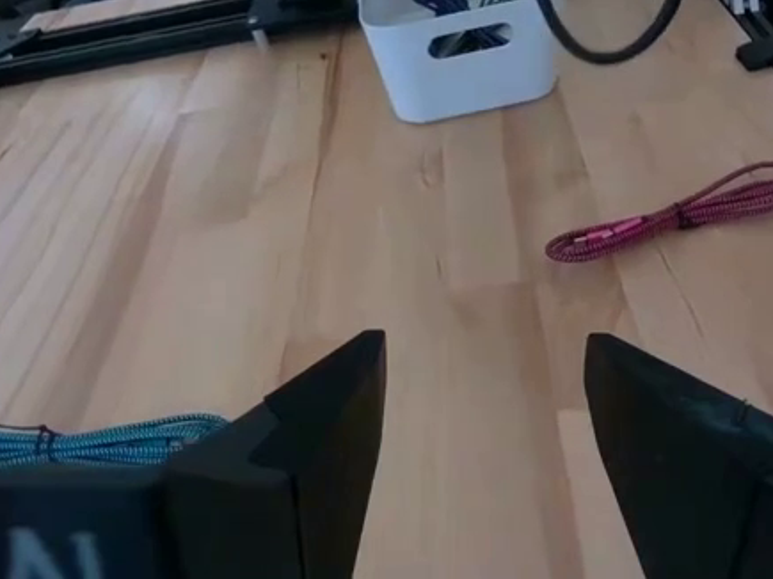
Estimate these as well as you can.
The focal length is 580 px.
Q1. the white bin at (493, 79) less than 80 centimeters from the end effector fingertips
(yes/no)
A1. yes

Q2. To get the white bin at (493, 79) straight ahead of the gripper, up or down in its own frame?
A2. up

